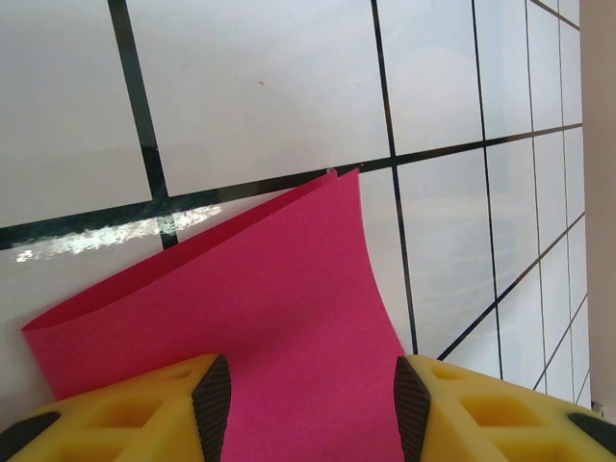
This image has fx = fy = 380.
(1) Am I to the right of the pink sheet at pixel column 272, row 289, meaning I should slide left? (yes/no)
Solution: Yes
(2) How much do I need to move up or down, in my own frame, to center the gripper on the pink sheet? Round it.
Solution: 1 cm up
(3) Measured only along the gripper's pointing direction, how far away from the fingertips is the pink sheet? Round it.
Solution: Around 2 cm
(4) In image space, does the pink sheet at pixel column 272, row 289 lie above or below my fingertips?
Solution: Above
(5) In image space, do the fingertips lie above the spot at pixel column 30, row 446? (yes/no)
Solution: Yes
